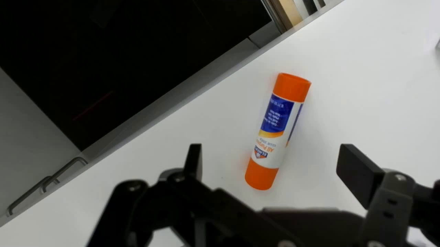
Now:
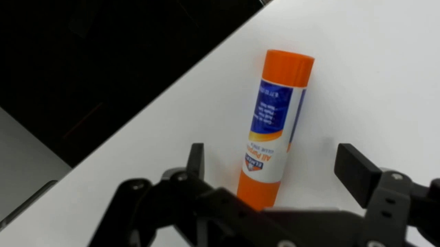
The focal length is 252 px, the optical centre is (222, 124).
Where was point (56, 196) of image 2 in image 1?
[106, 165]
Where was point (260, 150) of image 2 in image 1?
[266, 144]
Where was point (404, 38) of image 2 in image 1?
[377, 72]
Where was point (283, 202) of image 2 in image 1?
[280, 183]
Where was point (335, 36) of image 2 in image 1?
[328, 66]
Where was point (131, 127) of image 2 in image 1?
[170, 119]
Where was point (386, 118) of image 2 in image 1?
[360, 129]
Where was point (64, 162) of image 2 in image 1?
[73, 144]
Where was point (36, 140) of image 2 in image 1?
[48, 121]
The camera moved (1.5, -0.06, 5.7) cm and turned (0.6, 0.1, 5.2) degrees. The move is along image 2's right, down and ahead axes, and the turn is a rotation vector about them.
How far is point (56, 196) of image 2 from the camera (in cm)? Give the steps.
Same point in image 1: (106, 165)
Lens distortion: small
Without the rotation = (106, 165) rotated by (-0.6, -0.1, -5.2) degrees = (110, 178)
Disparity in x = 110 - 56 = 54 px
Pixels from centre = 110 - 222 = -112 px
Depth = (focal length * move right - pixels from centre * move ahead) / disparity = (252 * 1.5 - (-112) * 5.7) / 54 = (378 - (-638.4)) / 54 = 1016.4 / 54 = 18.8 cm
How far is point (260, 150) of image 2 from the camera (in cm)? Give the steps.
Same point in image 1: (266, 144)
Lens distortion: small
Without the rotation = (266, 144) rotated by (-0.6, -0.1, -5.2) degrees = (267, 143)
Disparity in x = 267 - 260 = 7 px, too small to triangulate
Depth by eye: about 14.4 cm
